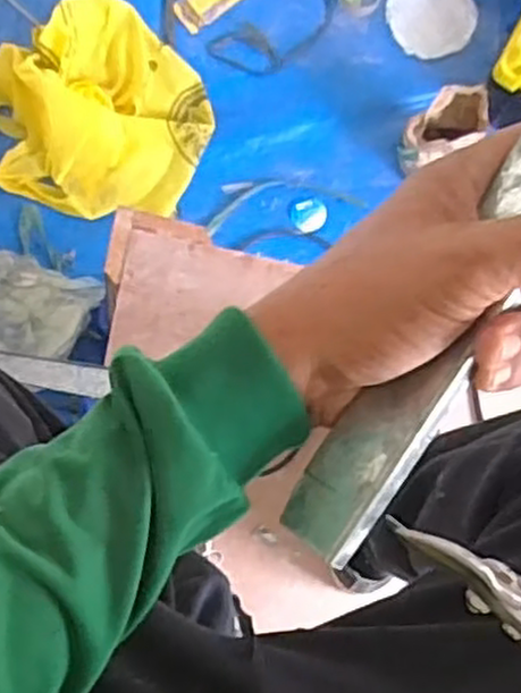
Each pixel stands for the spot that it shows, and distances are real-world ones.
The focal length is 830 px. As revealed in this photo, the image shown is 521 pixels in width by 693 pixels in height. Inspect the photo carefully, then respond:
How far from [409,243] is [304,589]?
0.68 m

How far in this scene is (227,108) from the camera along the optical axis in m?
1.68

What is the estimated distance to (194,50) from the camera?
1.70m

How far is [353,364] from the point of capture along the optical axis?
0.32 metres

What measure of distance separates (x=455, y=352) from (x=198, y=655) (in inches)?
9.80

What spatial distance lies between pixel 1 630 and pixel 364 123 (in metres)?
1.65

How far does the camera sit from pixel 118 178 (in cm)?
158.2

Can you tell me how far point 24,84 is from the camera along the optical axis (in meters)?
1.53

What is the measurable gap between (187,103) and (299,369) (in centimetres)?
140.3

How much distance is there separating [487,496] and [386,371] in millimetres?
323

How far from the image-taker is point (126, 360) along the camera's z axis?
1.043 ft

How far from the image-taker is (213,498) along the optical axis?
313mm

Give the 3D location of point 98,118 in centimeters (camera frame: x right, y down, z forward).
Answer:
(-29.1, -38.8, 155.6)

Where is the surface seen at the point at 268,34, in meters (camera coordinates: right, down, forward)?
(0.008, -0.567, 1.717)

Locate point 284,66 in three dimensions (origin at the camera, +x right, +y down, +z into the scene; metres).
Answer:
(0.039, -0.520, 1.748)

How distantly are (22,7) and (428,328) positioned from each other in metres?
1.48

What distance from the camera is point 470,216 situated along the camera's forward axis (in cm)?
32.9

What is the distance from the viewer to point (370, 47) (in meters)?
1.77
